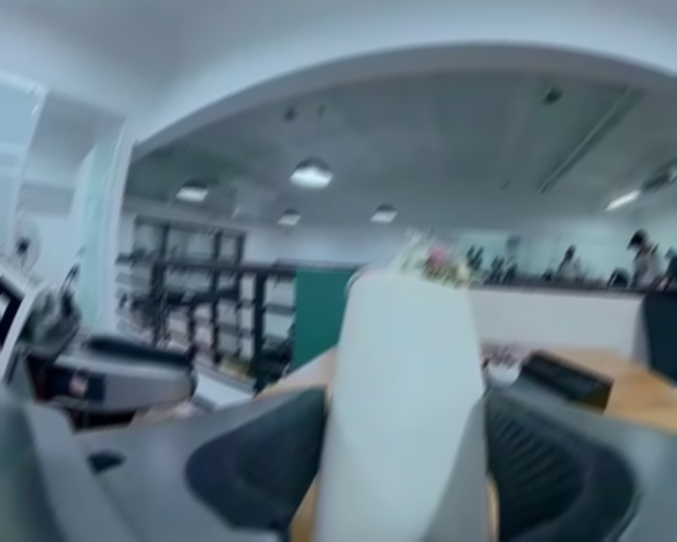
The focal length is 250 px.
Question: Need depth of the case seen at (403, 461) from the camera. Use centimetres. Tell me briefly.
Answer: Estimated at 7.3 cm.

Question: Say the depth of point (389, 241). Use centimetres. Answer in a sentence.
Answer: That's 555.7 cm.

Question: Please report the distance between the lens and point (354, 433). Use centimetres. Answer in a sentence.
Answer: I'd estimate 8.0 cm.

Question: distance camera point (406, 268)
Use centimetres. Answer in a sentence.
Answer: That's 60.0 cm.

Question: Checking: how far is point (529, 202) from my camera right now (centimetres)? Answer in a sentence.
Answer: The camera is 422.3 cm from point (529, 202).

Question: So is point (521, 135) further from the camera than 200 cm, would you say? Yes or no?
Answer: Yes

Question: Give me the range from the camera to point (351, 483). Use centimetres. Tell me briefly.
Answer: Around 7.2 cm.

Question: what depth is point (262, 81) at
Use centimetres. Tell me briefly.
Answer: About 142.9 cm from the camera.

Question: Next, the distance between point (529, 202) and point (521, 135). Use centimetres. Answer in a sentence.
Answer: I'd say 187.6 cm.

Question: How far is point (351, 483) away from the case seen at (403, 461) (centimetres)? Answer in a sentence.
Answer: That's roughly 1.9 cm.

